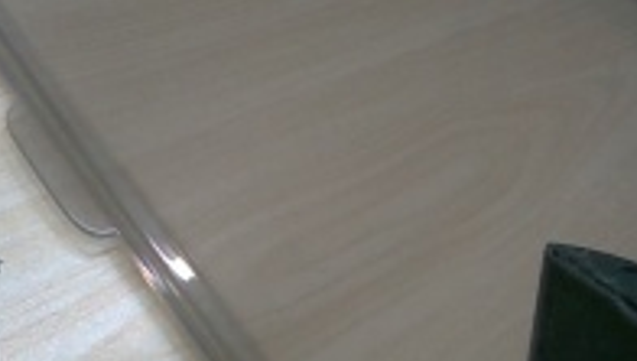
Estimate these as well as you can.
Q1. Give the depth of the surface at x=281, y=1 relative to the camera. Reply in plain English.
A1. The depth at the surface at x=281, y=1 is 25.2 cm.

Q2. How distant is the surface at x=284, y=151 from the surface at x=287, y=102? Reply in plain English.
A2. As the crow flies, the surface at x=287, y=102 to the surface at x=284, y=151 is 2.1 cm.

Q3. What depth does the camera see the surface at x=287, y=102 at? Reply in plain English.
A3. In camera coordinates, the surface at x=287, y=102 has a depth of 22.0 cm.

